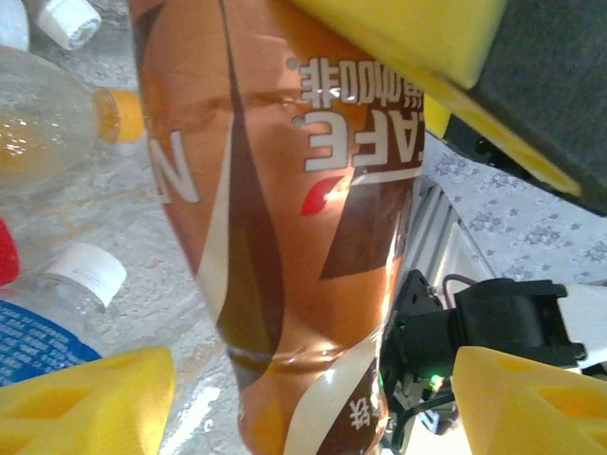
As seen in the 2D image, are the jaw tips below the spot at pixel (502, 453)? no
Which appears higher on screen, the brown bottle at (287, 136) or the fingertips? the brown bottle at (287, 136)
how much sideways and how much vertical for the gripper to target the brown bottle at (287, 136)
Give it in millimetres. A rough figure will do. left: 4, then up: 60
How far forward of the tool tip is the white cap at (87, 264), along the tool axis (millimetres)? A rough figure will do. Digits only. 75
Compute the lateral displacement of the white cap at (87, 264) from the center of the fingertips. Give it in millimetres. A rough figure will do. left: 103
